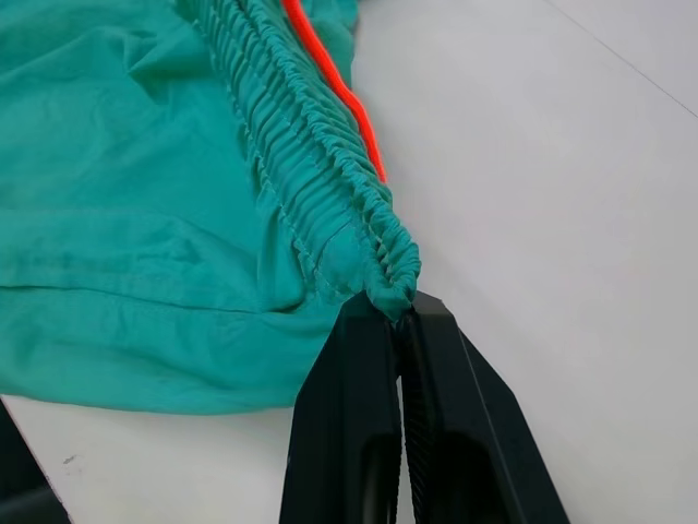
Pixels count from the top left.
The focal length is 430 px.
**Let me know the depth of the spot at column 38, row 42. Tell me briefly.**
About 20.4 centimeters from the camera.

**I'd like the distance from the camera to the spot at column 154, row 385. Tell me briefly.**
15.5 centimeters from the camera.

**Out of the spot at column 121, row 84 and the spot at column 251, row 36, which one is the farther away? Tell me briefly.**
Probably the spot at column 121, row 84.

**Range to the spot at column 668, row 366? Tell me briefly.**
The spot at column 668, row 366 sits about 19.6 centimeters away.

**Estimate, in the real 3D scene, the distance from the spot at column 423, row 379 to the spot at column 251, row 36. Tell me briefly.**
Just about 14.2 centimeters.

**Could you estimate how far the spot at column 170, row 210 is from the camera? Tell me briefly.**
18.0 centimeters or so.

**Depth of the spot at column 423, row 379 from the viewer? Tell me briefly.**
It's roughly 6.6 centimeters from the lens.

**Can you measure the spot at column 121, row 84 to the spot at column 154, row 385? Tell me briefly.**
I get 14.2 centimeters.

